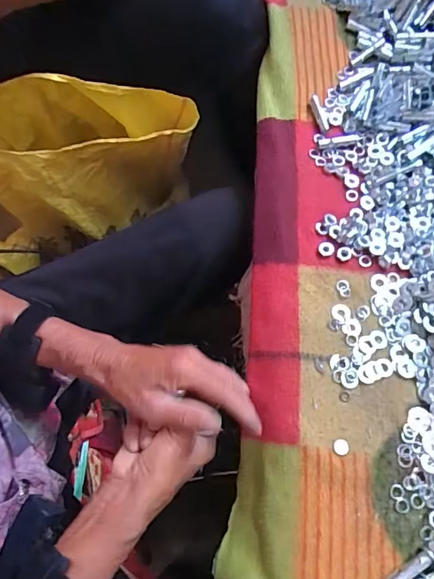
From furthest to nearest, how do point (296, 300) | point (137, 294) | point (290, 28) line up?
point (290, 28)
point (137, 294)
point (296, 300)

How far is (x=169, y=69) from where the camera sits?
634mm

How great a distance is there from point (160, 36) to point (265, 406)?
0.502 metres

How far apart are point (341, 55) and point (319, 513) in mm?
494

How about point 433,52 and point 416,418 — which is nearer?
point 416,418

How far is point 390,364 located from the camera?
41.0 centimetres

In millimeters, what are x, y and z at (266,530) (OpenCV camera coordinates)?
(44, 212, 381)

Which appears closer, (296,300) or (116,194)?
(296,300)

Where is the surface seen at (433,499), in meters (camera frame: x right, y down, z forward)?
(0.179, 0.174, 0.366)

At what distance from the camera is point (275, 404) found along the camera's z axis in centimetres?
40.5

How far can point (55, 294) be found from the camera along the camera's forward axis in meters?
0.499

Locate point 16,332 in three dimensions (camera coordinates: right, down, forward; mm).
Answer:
(-174, 38, 379)

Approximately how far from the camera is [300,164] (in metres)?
0.486

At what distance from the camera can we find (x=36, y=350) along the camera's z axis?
383mm

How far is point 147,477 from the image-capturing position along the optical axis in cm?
33.4

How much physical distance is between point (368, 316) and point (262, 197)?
16.3cm

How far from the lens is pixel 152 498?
0.331 meters

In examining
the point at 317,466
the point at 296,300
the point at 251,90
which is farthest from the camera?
the point at 251,90

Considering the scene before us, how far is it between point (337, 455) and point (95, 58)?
1.992ft

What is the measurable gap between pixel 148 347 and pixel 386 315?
22.7 centimetres

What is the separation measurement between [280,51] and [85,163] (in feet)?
0.880

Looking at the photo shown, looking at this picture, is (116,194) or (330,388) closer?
(330,388)

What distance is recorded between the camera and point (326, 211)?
465mm
